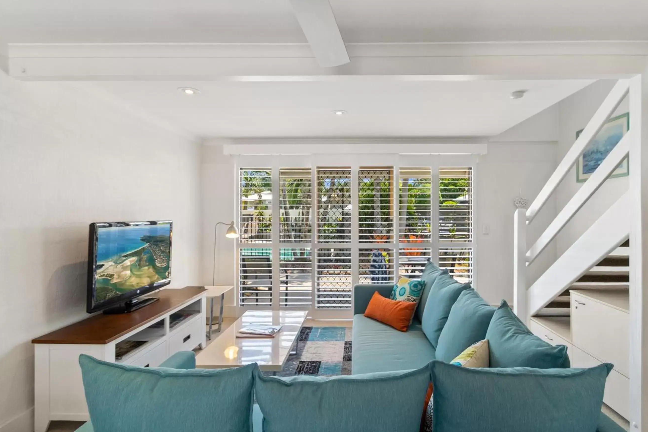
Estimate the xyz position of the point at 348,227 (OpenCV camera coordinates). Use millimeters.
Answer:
(322, 150, 4868)

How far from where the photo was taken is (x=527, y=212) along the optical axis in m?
3.25

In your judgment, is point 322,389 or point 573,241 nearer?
point 322,389

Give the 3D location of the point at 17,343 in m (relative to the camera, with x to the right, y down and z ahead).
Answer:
(-1.85, 0.77, 2.37)

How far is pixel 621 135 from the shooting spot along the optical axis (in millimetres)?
3684

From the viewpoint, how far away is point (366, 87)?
9.36ft

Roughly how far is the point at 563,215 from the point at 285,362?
2.48 meters

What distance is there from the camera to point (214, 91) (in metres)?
3.04

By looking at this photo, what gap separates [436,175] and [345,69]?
115 inches

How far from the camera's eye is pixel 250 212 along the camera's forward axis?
502 centimetres

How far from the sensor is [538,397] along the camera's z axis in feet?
3.31

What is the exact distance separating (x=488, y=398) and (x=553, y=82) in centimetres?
250

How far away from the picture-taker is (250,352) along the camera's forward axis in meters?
2.61

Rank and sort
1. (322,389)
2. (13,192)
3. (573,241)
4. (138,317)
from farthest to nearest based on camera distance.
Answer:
(573,241) > (138,317) > (13,192) > (322,389)

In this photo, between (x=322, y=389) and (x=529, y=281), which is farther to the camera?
(x=529, y=281)

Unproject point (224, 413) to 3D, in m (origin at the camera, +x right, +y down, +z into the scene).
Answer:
(-0.27, 0.54, 1.05)

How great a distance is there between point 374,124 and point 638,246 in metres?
2.65

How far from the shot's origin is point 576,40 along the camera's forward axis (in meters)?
2.08

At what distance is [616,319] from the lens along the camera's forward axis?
2.35 metres

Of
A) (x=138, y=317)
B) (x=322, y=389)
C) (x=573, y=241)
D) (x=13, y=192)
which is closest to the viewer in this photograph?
(x=322, y=389)

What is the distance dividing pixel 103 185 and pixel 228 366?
1.88m

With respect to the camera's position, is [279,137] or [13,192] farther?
[279,137]

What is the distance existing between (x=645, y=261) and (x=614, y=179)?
2160 mm
